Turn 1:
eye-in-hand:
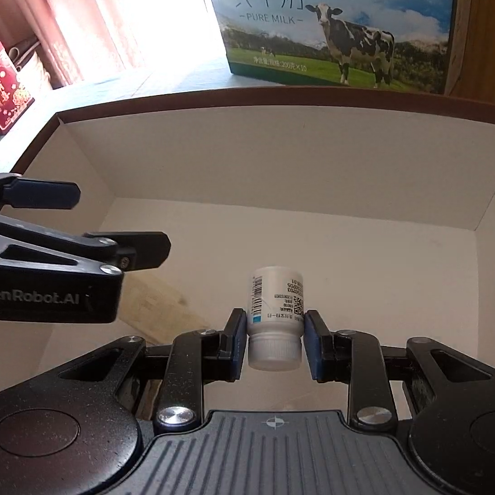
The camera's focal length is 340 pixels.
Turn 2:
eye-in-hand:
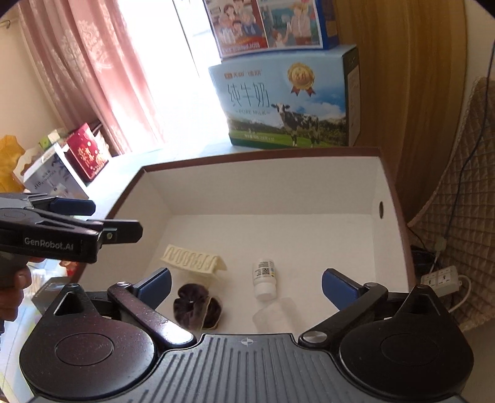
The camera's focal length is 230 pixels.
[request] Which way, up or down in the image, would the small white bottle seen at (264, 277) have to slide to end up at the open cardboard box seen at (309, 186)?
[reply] Up
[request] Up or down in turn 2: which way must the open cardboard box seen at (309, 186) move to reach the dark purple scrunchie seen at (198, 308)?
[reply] Down
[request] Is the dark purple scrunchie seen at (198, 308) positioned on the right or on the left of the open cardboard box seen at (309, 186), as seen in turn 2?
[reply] Left
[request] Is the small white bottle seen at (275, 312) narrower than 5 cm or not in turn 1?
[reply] Yes
